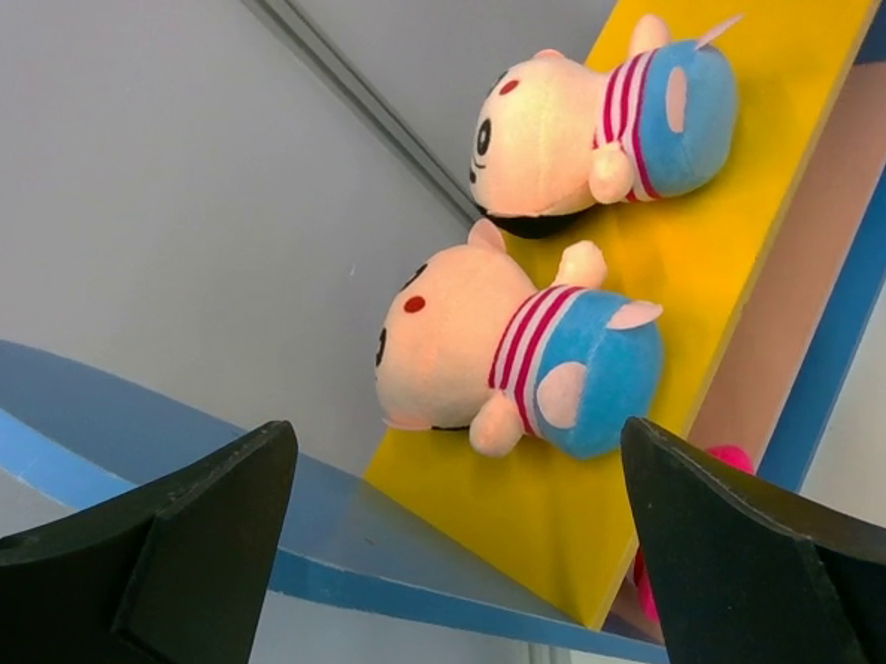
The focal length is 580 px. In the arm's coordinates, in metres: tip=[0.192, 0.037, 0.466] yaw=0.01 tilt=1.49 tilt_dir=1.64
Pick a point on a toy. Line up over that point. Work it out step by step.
Toy: pixel (501, 358)
Where the gripper would land: (682, 580)
Error right in the image ≈ -0.047 m
Error up in the image ≈ 0.101 m
Image right, in the arm's axes = (cos(yaw), sin(yaw)) = (cos(0.01), sin(0.01)) = (1.000, 0.010)
Image up, in the arm's axes = (-sin(yaw), cos(yaw)) = (-0.010, 1.000)
Move = error right · image right + error up · image up = -0.047 · (1.000, 0.010) + 0.101 · (-0.010, 1.000) = (-0.048, 0.101) m
Target = tip + move = (0.192, 0.037) + (-0.048, 0.101) = (0.144, 0.138) m
Distance to move = √((-0.048)² + 0.101²) = 0.112 m
Lined up already (within 0.02 m)? 0.112 ≥ 0.02, so no
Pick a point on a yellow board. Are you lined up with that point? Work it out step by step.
Yellow board: pixel (545, 515)
Where the gripper would land: (682, 580)
Error right in the image ≈ -0.067 m
Error up in the image ≈ 0.044 m
Image right, in the arm's axes = (cos(yaw), sin(yaw)) = (cos(0.01), sin(0.01)) = (1.000, 0.010)
Image up, in the arm's axes = (-sin(yaw), cos(yaw)) = (-0.010, 1.000)
Move = error right · image right + error up · image up = -0.067 · (1.000, 0.010) + 0.044 · (-0.010, 1.000) = (-0.067, 0.043) m
Target = tip + move = (0.192, 0.037) + (-0.067, 0.043) = (0.125, 0.080) m
Distance to move = √((-0.067)² + 0.043²) = 0.080 m
Lined up (within 0.02 m)? 0.080 ≥ 0.02, so no
